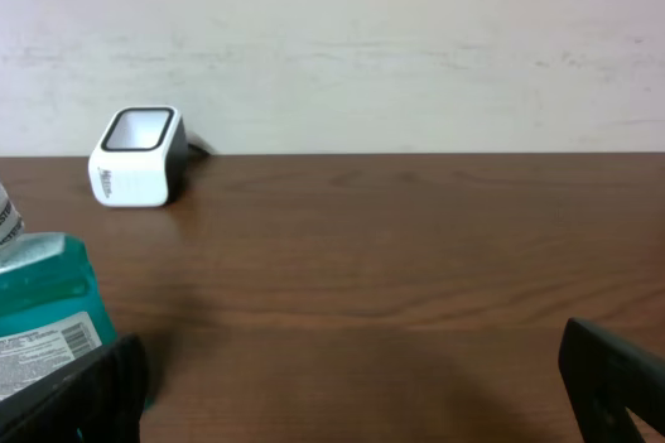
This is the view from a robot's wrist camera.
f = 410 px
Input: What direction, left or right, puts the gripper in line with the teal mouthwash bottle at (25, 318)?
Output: It's left for the teal mouthwash bottle at (25, 318).
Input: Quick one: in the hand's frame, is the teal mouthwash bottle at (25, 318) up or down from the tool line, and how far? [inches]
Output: Move 2.0in down.
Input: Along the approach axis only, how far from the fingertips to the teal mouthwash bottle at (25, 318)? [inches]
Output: I'd say 3.0in.
